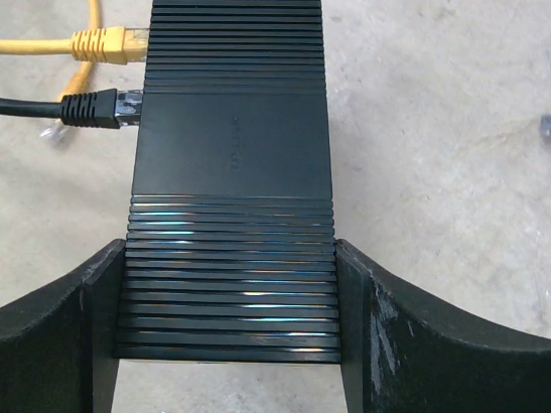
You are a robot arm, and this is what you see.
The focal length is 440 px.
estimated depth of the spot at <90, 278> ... 11.1 cm
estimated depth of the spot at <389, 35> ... 23.4 cm
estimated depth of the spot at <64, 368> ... 9.1 cm
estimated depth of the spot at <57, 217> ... 24.4 cm
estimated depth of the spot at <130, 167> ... 24.2 cm
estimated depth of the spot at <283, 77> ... 15.6 cm
